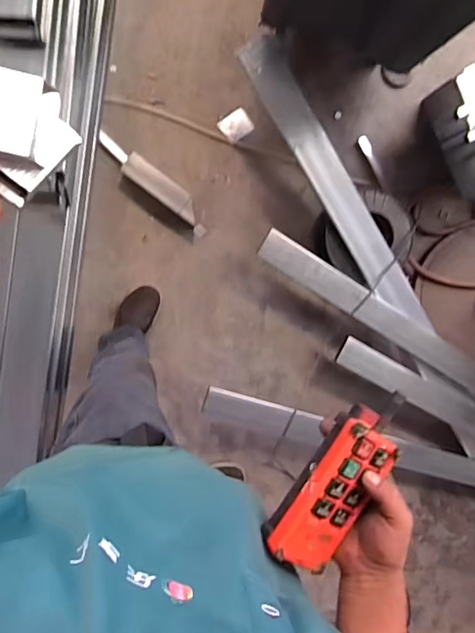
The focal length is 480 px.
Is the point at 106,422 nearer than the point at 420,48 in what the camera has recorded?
Yes

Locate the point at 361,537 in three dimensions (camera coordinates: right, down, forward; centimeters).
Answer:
(12.9, 23.1, 50.6)

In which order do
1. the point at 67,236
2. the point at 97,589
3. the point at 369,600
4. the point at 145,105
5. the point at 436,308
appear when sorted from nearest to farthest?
1. the point at 97,589
2. the point at 369,600
3. the point at 67,236
4. the point at 145,105
5. the point at 436,308

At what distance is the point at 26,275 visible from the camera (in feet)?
3.128

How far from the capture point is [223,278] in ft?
4.740

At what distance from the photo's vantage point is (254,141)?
4.642 feet

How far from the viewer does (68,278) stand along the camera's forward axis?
0.965 meters

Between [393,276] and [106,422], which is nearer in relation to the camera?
[106,422]

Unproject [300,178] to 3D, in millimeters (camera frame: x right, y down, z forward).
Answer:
(183, -403, 1413)

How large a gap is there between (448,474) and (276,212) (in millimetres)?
986

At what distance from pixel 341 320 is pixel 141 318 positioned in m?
0.576

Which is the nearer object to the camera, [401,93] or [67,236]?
[67,236]

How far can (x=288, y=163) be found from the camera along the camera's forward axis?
141.5 cm

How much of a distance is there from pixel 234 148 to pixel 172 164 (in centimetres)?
19.0

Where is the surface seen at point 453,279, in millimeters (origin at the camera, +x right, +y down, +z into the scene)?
(647, -111, 1453)

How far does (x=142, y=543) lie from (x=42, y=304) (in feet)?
2.404

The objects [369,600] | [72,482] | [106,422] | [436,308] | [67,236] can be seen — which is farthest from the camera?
[436,308]

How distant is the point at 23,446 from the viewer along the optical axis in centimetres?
95.9

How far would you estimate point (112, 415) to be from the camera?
0.718 metres

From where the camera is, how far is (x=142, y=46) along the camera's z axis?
1.329 meters

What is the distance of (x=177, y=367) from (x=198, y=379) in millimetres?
72

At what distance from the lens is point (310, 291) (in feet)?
4.540

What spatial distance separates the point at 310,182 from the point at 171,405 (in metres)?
0.747
